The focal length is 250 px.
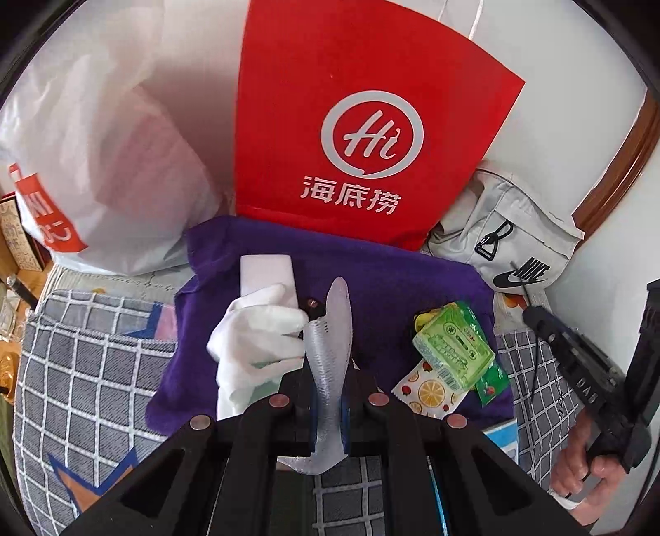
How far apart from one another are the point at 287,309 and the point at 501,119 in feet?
0.839

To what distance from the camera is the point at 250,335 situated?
175 millimetres

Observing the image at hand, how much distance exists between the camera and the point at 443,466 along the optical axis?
5.5 cm

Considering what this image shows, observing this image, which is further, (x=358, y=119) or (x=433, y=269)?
(x=433, y=269)

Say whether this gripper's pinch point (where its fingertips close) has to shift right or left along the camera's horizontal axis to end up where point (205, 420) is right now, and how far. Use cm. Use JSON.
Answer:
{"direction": "left", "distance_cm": 3.8}

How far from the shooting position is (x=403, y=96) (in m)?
0.145

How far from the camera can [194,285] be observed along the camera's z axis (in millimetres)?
196

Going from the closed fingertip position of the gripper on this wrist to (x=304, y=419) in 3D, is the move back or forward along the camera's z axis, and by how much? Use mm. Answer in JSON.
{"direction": "back", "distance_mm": 58}

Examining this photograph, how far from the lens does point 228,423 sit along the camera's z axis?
71mm

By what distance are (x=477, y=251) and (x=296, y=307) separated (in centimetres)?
24.9

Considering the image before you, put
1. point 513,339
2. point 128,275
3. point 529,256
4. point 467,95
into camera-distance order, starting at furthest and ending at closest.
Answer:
point 513,339
point 529,256
point 128,275
point 467,95

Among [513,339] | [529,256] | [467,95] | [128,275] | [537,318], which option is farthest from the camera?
[513,339]

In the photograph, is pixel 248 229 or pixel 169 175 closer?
pixel 169 175

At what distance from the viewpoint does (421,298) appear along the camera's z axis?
295 mm

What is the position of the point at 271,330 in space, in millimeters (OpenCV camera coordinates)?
(-42, 34, 189)

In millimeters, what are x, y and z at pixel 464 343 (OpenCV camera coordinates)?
(129, 53, 208)

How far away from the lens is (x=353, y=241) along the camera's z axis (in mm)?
276

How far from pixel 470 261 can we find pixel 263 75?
32.0 cm

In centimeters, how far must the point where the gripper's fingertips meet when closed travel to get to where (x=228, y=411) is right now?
7.4

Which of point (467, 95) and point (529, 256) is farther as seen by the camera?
point (529, 256)

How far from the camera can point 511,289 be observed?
0.339 meters

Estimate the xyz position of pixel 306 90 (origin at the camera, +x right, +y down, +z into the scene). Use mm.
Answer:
(-14, -142, 144)

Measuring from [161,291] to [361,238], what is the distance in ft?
0.740

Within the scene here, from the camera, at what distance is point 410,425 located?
2.55 inches

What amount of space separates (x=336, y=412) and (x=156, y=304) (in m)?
0.215

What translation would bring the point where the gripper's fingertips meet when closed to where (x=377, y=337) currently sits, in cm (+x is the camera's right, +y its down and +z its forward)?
(5.3, 1.8, 12.8)

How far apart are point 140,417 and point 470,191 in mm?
432
